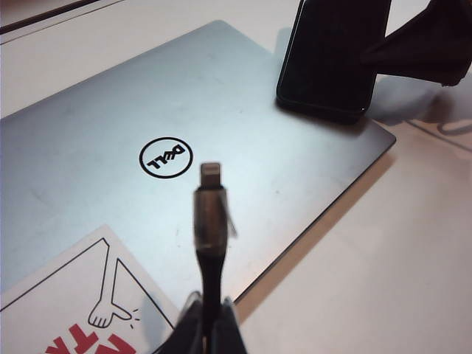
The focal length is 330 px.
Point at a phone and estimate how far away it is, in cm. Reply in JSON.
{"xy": [323, 79], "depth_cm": 29.8}
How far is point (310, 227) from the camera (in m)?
0.237
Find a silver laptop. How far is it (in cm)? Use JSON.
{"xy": [108, 151], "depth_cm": 25.6}
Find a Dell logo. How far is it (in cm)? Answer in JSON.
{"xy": [166, 158], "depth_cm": 25.7}
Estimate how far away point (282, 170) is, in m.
0.260
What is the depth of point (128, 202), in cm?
23.3
